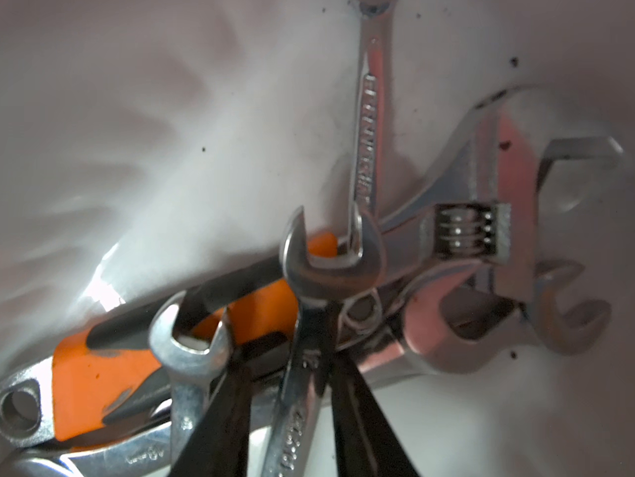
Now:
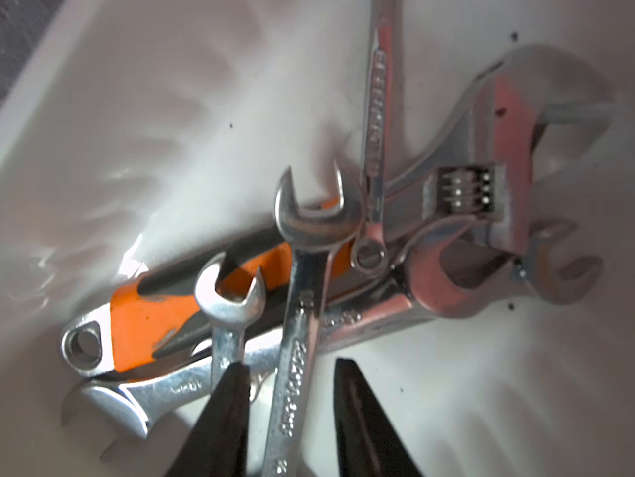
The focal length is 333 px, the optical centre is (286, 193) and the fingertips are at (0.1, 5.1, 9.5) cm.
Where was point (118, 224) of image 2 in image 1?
[65, 263]
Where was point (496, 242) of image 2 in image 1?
[499, 288]
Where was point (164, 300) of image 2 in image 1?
[119, 355]
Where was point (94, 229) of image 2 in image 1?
[34, 270]
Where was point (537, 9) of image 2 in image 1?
[539, 35]
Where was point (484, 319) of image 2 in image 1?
[485, 372]
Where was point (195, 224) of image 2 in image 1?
[159, 261]
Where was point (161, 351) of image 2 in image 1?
[113, 416]
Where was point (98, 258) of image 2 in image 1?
[40, 303]
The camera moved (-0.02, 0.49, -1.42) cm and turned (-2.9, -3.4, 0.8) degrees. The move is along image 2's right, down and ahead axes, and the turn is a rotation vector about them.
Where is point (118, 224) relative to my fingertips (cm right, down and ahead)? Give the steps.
Match in image 1: (65, 263)
Lens distortion: small
Without the rotation = (65, 263) rotated by (2.9, 3.4, -0.8) degrees = (95, 246)
Shift in x = 95 − 118 = -23 px
Pixels from centre = 95 − 286 = -191 px
Depth = (focal length × move right − pixels from centre × move ahead) / shift = (333 × (-0.02) − (-191) × (-1.42)) / (-23) = (-6.66 − 271.22) / (-23) = -277.88 / (-23) = 12.1 cm
Right of the camera = (x − centre x) × depth / focal length = (118 − 286) × 12.1 / 333 = -6.1 cm
Down from the camera = (y − centre y) × depth / focal length = (224 − 193) × 12.1 / 333 = 1.1 cm
From the fingertips = (right, down, depth) − fingertips = (-6.1, 1.1, 12.1) − (0.1, 5.1, 9.5) = (-6.2, -4.0, 2.6) cm
If I closed now, would that point be between the fingertips? no
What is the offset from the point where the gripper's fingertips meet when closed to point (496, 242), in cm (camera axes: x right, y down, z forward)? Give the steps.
Match in image 1: (499, 288)
Lens distortion: small
Without the rotation = (499, 288) rotated by (2.9, 3.4, -0.8) degrees = (526, 270)
Shift in x = 526 − 496 = 30 px
Pixels from centre = 526 − 286 = 240 px
Depth = (focal length × move right − pixels from centre × move ahead) / shift = (333 × (-0.02) − 240 × (-1.42)) / 30 = (-6.66 − (-340.8)) / 30 = 334.14 / 30 = 11.1 cm
Right of the camera = (x − centre x) × depth / focal length = (496 − 286) × 11.1 / 333 = 7.0 cm
Down from the camera = (y − centre y) × depth / focal length = (242 − 193) × 11.1 / 333 = 1.6 cm
From the fingertips = (right, down, depth) − fingertips = (7.0, 1.6, 11.1) − (0.1, 5.1, 9.5) = (6.9, -3.5, 1.6) cm
If I closed now, would that point be between the fingertips? no
